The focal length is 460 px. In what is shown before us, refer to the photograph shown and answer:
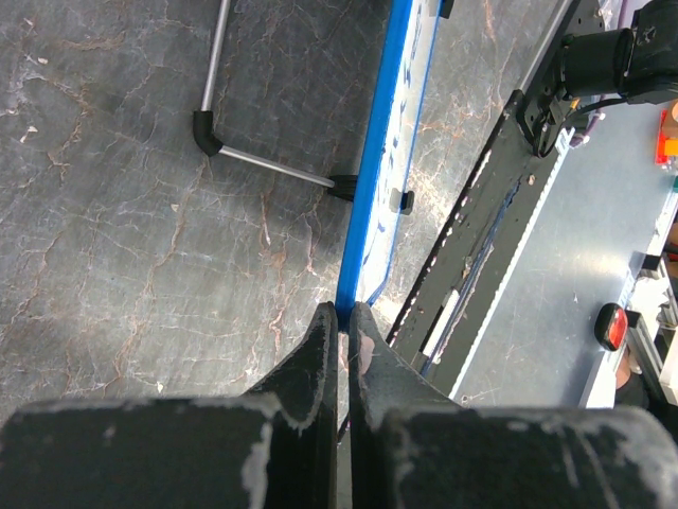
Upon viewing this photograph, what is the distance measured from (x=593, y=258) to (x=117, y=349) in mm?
631

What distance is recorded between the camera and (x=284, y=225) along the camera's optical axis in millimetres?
307

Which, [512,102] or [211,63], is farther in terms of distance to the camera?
[512,102]

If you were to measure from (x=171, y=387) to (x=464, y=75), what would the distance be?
0.342 metres

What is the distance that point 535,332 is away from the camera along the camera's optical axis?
1.858ft

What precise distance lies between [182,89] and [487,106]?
0.292 m

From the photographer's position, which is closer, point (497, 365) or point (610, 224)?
point (497, 365)

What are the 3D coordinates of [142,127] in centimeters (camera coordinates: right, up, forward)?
(-10.3, 6.6, 24.1)

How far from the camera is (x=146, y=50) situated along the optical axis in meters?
0.236

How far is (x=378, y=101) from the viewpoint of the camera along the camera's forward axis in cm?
13.2

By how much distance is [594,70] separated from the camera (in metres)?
0.456

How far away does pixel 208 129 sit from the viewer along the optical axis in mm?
254

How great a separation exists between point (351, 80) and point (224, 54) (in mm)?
96

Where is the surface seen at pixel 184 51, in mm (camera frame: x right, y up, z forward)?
(-83, 110, 248)

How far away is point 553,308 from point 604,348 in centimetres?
18.9

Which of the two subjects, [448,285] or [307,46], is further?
[448,285]

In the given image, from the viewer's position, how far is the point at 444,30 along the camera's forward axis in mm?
375

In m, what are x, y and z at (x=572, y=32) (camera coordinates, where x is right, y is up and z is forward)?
(0.256, 0.243, 0.492)

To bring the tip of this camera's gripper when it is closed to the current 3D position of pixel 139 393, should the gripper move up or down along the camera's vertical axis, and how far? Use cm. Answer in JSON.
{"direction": "down", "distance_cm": 6.1}

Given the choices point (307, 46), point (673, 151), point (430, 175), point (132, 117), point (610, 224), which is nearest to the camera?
point (132, 117)

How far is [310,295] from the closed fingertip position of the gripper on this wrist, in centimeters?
18.4

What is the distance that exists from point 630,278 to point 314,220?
0.683 metres

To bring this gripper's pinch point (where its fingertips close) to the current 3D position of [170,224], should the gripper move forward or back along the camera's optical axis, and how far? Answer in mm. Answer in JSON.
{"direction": "forward", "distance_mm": 110}

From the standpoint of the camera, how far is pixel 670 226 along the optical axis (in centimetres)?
87.3

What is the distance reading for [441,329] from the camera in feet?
1.440

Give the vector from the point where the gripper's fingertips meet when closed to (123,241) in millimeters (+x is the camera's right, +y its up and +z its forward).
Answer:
(-116, 26, 96)

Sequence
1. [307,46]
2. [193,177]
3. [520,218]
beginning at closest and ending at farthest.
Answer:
[193,177] → [307,46] → [520,218]
